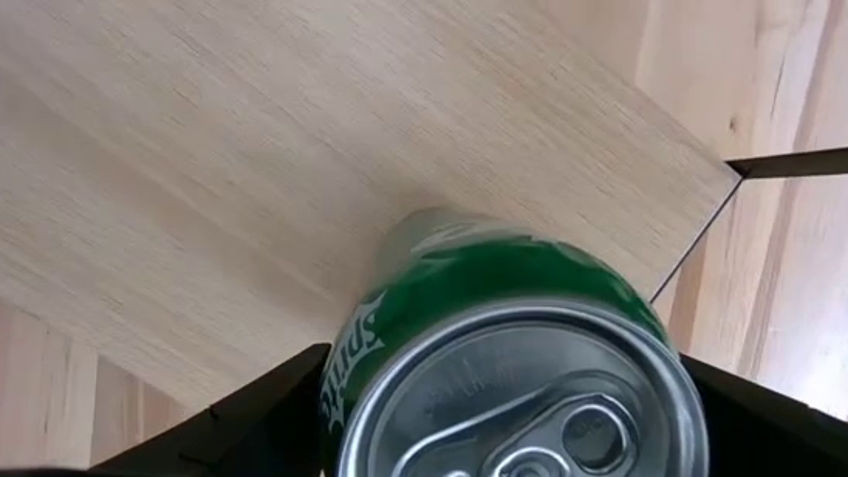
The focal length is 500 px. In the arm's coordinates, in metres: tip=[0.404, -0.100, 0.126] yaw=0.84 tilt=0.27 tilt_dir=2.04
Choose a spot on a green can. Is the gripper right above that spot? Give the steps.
Green can: pixel (491, 310)
Going straight down, the gripper lands at: (503, 364)
Error right in the picture: about -0.010 m
Error up in the picture: about 0.019 m
Picture right, in the arm's axes = (cos(yaw), sin(yaw)) = (cos(0.84), sin(0.84)) = (0.667, 0.745)
Picture up, in the arm's axes = (-sin(yaw), cos(yaw)) = (-0.745, 0.667)
Move = error right * picture right + error up * picture up = -0.010 * (0.667, 0.745) + 0.019 * (-0.745, 0.667) = (-0.021, 0.005) m
Goal = tip + move = (0.404, -0.100) + (-0.021, 0.005) = (0.383, -0.095) m
Length of the move = sqrt((-0.021)^2 + 0.005^2) = 0.022 m
Lined up (within 0.02 m)? 0.022 >= 0.02, so no
